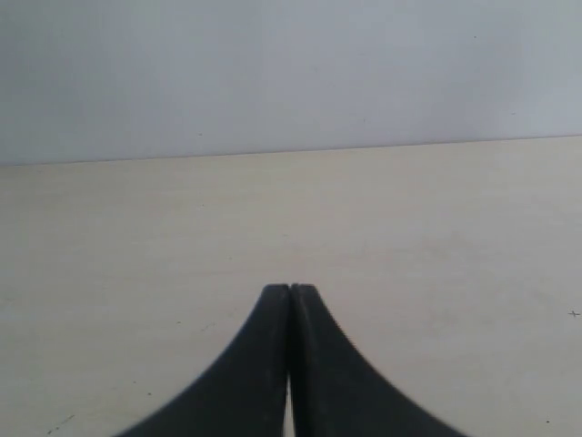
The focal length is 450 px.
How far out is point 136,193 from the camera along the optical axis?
56.1 cm

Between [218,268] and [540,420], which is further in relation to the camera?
[218,268]

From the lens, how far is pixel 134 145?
2.082 ft

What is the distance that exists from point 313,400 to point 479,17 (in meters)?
0.646

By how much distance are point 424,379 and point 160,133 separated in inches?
18.44

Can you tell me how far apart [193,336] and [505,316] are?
257 mm

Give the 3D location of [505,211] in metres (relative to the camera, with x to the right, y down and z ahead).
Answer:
(0.253, 0.016, 0.528)

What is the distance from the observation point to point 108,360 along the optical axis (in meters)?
0.340

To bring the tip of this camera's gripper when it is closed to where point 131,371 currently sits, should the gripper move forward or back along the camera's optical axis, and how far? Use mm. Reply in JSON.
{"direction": "forward", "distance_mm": 211}

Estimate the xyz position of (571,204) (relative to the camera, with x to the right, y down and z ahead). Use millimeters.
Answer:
(339, 7, 543)

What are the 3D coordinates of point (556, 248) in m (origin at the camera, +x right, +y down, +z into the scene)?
(0.273, 0.052, 0.463)

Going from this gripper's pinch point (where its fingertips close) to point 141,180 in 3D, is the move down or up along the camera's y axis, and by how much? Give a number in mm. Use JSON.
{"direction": "up", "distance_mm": 55}

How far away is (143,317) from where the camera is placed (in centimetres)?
37.8

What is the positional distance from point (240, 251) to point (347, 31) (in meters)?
0.324

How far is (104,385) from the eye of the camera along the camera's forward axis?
321 mm

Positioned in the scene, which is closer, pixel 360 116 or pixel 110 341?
pixel 110 341

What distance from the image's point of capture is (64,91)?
581 mm

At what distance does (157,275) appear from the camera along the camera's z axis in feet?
1.392

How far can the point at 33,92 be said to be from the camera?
0.577m

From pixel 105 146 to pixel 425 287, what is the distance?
46.6cm

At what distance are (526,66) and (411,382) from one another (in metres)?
0.524

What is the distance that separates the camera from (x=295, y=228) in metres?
0.495

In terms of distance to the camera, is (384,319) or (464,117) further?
(464,117)

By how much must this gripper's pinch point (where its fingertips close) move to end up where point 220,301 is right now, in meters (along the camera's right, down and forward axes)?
(-0.062, 0.059, 0.273)

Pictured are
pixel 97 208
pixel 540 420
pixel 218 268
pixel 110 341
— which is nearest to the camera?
pixel 540 420

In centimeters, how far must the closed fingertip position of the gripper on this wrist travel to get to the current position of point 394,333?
26.6

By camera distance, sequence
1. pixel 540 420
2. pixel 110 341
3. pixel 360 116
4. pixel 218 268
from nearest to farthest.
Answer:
pixel 540 420
pixel 110 341
pixel 218 268
pixel 360 116
